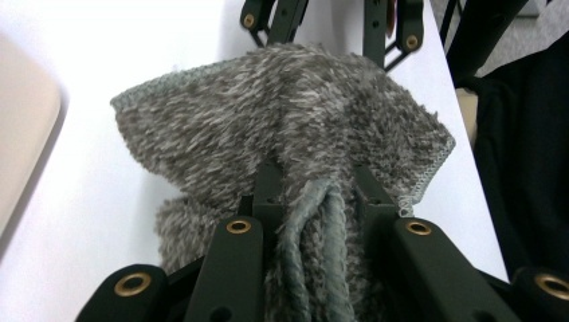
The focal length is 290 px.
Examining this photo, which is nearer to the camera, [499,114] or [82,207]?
[82,207]

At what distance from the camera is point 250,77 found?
10.2cm

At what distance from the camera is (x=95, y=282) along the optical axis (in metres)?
0.17

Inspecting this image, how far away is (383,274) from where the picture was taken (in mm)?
77

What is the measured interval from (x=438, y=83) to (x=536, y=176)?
0.419 ft

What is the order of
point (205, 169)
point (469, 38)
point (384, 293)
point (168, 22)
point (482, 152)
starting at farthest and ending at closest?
point (469, 38), point (482, 152), point (168, 22), point (205, 169), point (384, 293)

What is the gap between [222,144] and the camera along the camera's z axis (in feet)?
0.35

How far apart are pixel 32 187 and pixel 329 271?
0.706 ft

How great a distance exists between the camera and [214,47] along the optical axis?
233 mm

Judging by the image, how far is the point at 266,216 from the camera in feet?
0.26

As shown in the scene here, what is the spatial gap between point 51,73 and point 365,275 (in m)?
0.27

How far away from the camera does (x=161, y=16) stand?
24.5 centimetres

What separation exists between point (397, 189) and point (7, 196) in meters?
0.22

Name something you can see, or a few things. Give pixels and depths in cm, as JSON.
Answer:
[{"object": "cloth", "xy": [282, 126], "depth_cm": 9.5}]

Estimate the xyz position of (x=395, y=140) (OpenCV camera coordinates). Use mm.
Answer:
(39, -7, 103)

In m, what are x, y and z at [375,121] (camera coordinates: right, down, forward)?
(0.031, -0.014, 0.100)

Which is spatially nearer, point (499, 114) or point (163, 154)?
point (163, 154)

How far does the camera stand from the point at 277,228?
0.08 meters
